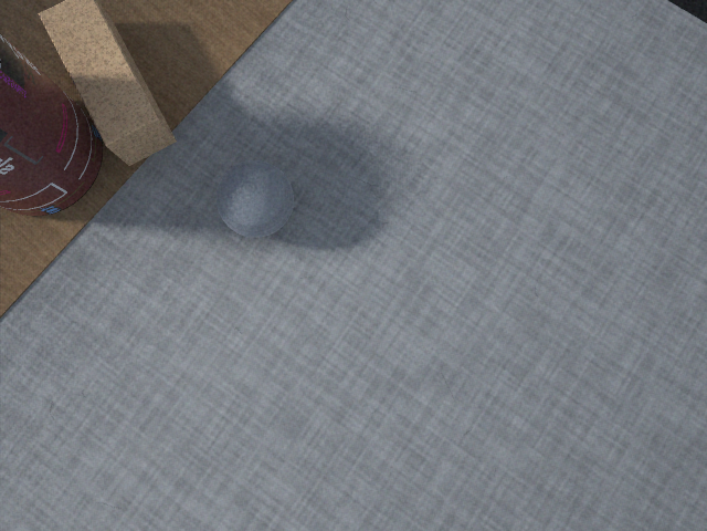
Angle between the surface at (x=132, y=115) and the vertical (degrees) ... 90 deg
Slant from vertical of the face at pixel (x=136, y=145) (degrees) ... 0 deg
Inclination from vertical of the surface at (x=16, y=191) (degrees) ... 0 deg
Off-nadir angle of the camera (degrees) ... 9 deg
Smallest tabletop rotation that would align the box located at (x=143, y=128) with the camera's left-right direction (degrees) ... 61 deg
